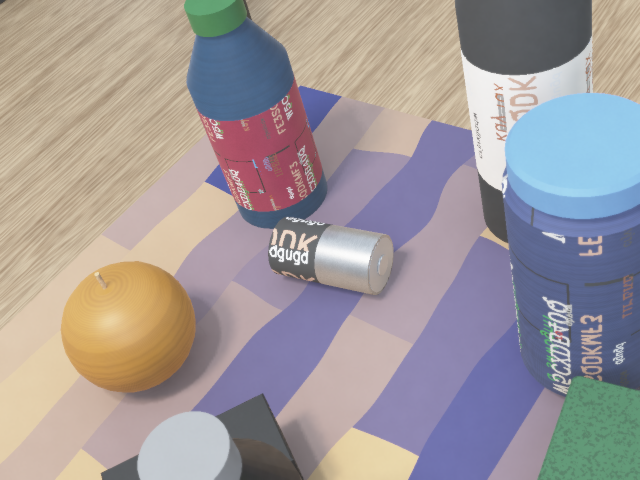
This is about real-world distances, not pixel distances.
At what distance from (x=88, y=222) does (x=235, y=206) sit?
1082 millimetres

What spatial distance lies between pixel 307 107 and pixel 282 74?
13.8cm

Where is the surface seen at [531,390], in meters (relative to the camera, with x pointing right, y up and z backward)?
(0.099, -0.071, -0.407)

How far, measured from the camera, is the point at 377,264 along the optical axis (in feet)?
1.495

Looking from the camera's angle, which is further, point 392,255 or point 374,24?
point 374,24

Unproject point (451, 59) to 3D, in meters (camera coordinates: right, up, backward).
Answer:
(0.251, 0.345, -1.650)

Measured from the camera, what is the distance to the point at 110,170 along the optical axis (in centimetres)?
165.8

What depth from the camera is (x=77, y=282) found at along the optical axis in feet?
1.743

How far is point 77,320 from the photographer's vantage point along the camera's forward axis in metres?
0.425

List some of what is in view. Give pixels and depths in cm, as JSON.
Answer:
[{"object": "battery", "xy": [331, 255], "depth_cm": 45.6}, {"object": "jar", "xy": [576, 238], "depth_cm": 31.5}]

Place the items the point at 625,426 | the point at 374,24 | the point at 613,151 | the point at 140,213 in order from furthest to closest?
the point at 374,24 → the point at 140,213 → the point at 625,426 → the point at 613,151

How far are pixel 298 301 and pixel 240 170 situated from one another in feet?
0.269

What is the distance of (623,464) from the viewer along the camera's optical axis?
33.3 centimetres

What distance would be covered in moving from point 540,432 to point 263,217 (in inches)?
8.27

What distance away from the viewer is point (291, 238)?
18.43 inches

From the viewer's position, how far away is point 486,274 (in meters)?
0.461

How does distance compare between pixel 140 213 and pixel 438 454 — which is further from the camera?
pixel 140 213

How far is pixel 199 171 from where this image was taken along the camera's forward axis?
0.579 m
